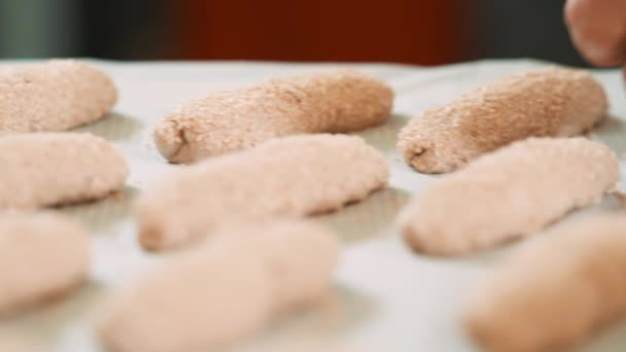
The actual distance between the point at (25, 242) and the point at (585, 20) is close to 29.8 centimeters.
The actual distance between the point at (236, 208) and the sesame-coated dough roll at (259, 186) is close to 1.4 centimeters.
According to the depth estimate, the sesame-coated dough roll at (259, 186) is 45.1 centimeters from the camera.
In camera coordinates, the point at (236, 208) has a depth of 44.3 centimeters.
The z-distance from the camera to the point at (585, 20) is 57.9 centimeters.
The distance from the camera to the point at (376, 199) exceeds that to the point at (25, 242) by 10.5 centimeters.
